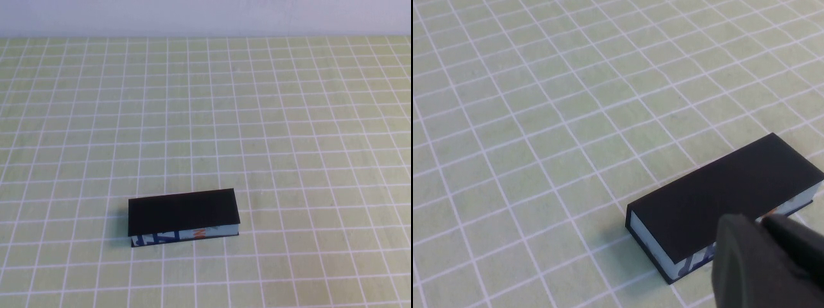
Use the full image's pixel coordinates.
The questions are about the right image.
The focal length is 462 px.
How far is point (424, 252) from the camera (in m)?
0.424
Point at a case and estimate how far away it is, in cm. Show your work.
Pixel: (724, 203)
Edges: (642, 248), (802, 155)
Size in the image = sqrt((802 - 642)**2 + (248 - 155)**2) = 185 px
True size ~ 17.5 cm
Distance = focal length * true size / size in the image = 462 * 17.5 / 185 = 43.7 cm
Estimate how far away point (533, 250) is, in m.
0.422
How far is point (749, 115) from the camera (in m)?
0.528
